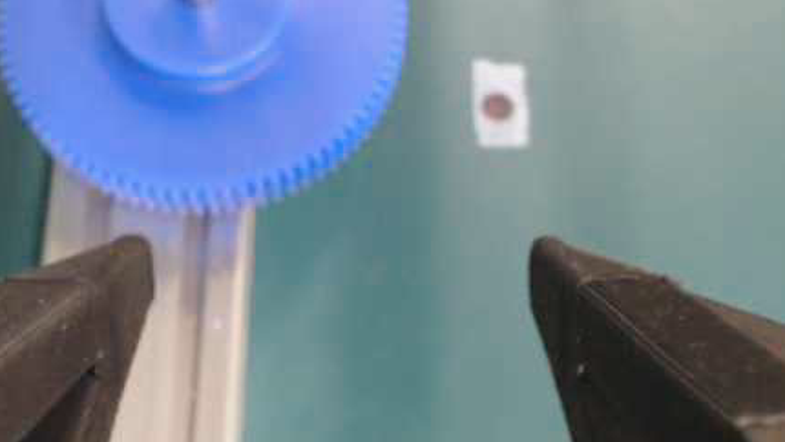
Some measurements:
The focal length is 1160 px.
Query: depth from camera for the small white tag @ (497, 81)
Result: 39.6 centimetres
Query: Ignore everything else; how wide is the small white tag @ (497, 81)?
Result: 1.9 centimetres
